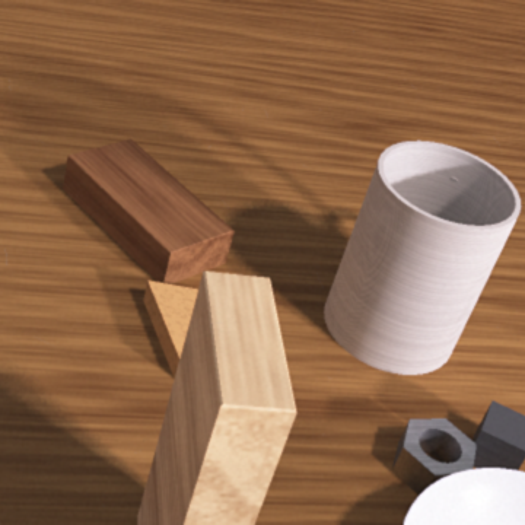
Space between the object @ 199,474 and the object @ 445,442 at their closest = 0.121 meters
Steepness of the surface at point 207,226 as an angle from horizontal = 0 degrees
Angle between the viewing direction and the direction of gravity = 53 degrees
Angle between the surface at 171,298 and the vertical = 74 degrees
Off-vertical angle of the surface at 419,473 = 1 degree
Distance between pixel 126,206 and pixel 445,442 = 0.241 meters
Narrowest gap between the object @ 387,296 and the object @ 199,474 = 0.169 meters
